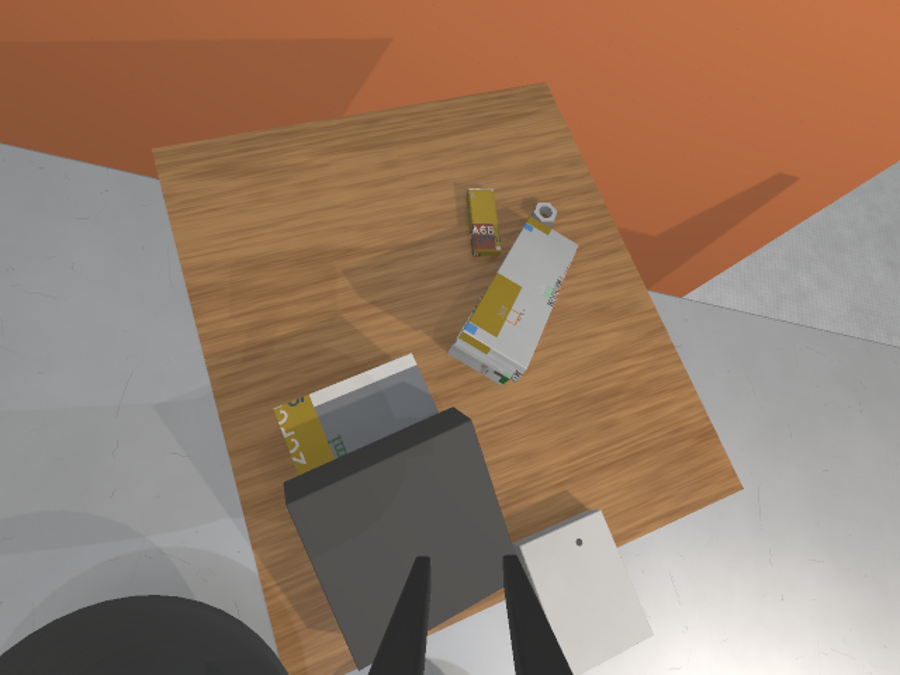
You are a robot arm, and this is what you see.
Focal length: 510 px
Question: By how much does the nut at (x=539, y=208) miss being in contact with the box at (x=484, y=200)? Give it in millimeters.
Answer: 29 mm.

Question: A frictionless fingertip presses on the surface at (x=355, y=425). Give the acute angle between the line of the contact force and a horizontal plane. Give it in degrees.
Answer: 90 deg.

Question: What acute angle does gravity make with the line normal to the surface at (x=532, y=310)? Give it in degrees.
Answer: 22 deg.

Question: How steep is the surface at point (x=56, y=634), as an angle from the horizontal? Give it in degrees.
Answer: 57 deg.

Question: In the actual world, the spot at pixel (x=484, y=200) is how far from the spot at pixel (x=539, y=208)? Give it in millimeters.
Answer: 42 mm.

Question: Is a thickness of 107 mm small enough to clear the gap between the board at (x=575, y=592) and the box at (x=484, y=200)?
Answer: Yes.

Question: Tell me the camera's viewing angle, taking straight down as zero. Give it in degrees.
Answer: 21 deg.

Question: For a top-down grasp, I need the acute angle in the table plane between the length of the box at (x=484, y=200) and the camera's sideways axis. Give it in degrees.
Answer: 85 deg.

